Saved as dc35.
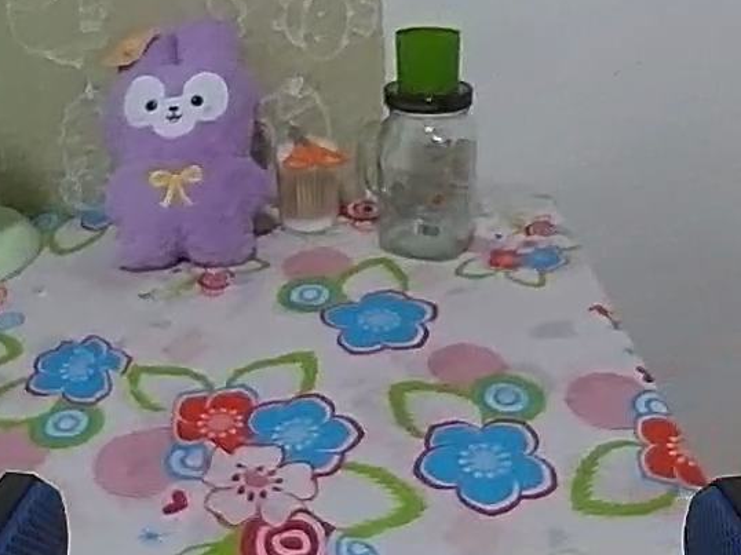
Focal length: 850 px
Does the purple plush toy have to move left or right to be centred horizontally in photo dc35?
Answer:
Right.
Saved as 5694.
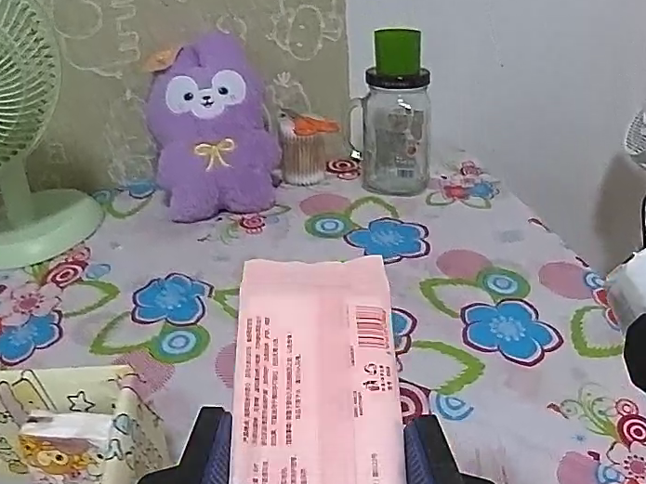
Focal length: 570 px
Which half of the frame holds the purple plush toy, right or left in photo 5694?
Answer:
Left.
